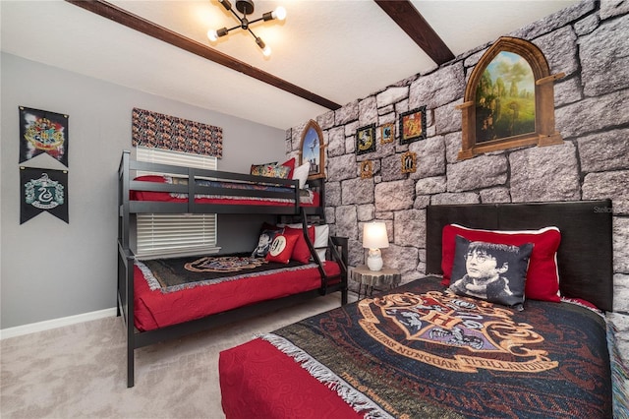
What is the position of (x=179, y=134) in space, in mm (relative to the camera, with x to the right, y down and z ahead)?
(-1651, -918, 3127)

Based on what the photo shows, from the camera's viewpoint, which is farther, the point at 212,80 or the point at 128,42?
the point at 212,80

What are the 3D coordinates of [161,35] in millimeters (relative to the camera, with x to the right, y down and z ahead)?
(-1172, -1330, 1963)

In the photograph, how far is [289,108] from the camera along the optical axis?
3.39m

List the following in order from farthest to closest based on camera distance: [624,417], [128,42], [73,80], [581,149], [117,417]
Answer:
1. [73,80]
2. [128,42]
3. [581,149]
4. [117,417]
5. [624,417]

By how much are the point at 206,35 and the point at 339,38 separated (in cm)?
105

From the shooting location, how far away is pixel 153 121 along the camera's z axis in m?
2.96

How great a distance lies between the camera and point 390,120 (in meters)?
2.81

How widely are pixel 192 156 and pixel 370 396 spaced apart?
3282mm

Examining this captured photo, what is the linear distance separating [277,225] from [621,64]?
3.24m

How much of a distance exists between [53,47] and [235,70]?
1.47m

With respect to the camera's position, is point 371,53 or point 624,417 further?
point 371,53

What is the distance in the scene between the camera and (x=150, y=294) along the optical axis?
170cm

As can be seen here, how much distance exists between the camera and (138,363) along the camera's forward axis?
1804mm

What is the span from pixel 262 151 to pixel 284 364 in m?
3.38

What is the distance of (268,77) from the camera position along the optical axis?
261 cm

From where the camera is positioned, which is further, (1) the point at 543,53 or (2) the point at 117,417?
(1) the point at 543,53

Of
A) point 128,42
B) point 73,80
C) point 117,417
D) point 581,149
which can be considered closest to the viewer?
point 117,417

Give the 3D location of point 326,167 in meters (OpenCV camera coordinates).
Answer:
(0.17, -0.57, 3.52)

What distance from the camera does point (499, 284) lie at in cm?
153

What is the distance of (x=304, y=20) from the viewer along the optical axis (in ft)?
6.09

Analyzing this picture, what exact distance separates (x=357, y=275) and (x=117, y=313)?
2.53m

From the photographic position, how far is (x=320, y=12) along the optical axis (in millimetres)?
1784
